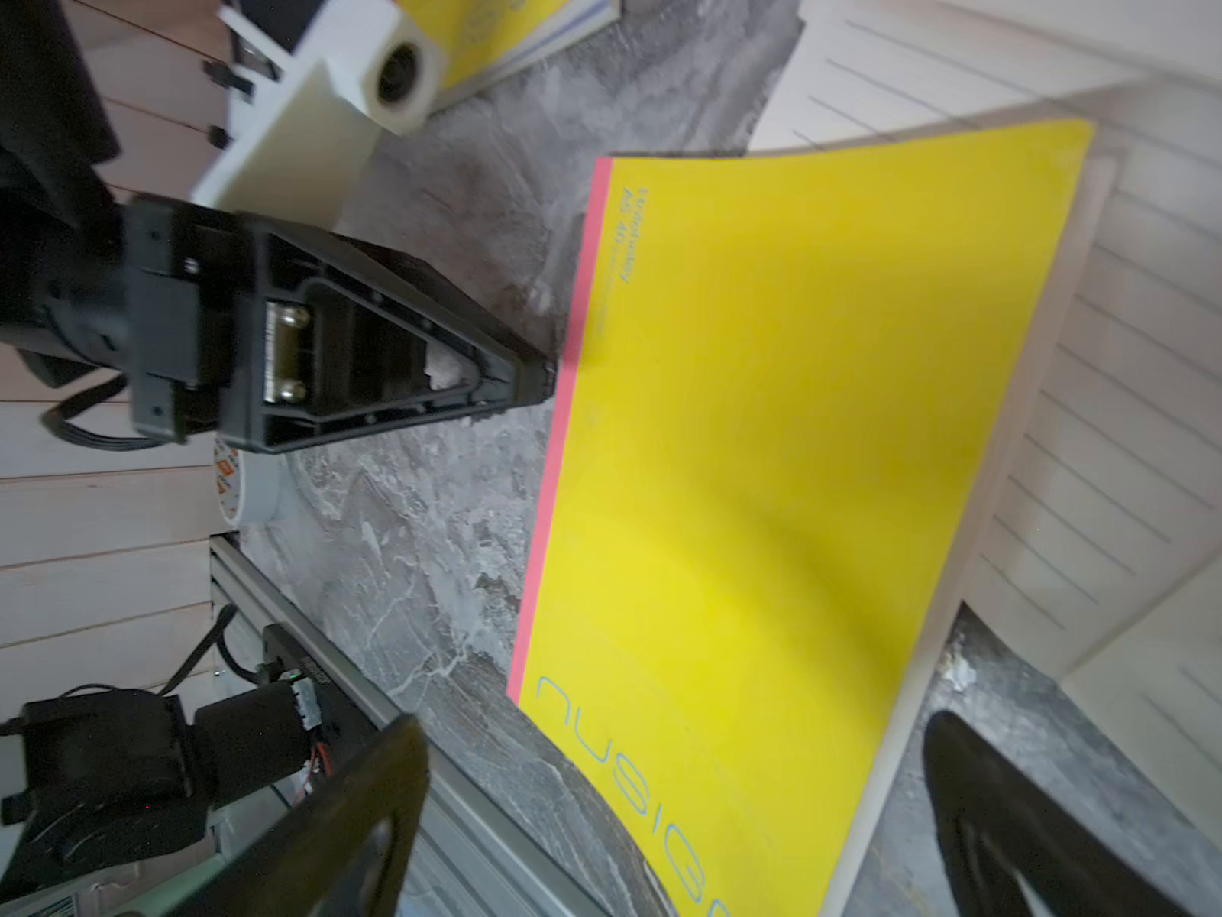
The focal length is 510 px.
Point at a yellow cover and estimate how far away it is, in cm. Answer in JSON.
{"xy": [807, 300], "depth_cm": 13.7}
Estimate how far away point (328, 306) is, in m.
0.160
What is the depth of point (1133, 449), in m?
0.103
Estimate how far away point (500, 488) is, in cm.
23.8
